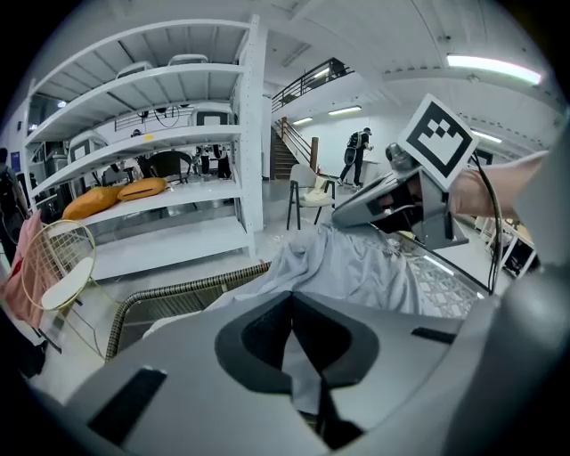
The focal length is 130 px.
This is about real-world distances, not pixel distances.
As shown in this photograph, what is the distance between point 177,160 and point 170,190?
1.799ft

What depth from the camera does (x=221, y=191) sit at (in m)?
0.867

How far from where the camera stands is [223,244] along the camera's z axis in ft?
3.484

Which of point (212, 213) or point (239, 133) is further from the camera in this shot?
point (212, 213)

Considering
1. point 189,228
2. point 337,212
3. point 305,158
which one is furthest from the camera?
point 305,158

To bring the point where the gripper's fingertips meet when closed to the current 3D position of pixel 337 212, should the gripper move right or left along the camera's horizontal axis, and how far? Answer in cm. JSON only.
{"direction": "right", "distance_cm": 6.2}

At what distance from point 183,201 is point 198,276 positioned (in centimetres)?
59.4

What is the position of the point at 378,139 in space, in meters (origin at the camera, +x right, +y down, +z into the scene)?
(2.447, -2.372, 2.821)

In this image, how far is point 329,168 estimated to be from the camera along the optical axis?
438.8 centimetres

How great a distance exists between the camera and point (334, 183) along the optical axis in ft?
4.710

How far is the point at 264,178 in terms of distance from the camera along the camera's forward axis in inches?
140.06

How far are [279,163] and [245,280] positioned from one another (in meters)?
4.488

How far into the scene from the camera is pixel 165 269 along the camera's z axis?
91.9 cm

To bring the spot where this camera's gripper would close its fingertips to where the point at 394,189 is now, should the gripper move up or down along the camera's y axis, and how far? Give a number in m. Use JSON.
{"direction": "up", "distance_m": 0.094}

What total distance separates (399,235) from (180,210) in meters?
1.863

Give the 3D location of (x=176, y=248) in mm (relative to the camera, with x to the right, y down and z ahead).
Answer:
(-940, 177, 953)

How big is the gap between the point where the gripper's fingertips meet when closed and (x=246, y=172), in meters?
0.913

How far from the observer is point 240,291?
0.156 meters

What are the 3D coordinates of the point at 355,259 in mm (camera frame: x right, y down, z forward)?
(85, 40, 154)

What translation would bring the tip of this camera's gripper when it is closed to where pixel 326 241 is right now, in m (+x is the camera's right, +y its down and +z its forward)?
(0.044, -0.034, 0.063)

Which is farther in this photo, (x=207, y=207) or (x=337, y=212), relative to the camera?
(x=207, y=207)

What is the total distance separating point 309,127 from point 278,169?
2.342 metres

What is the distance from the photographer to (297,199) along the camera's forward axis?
4.237 ft

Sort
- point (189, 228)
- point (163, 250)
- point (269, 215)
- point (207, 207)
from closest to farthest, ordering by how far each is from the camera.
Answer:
1. point (163, 250)
2. point (189, 228)
3. point (207, 207)
4. point (269, 215)

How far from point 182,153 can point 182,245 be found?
3.179ft

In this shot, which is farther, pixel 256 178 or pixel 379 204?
pixel 256 178

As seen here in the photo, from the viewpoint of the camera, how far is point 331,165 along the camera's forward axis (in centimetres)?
426.0
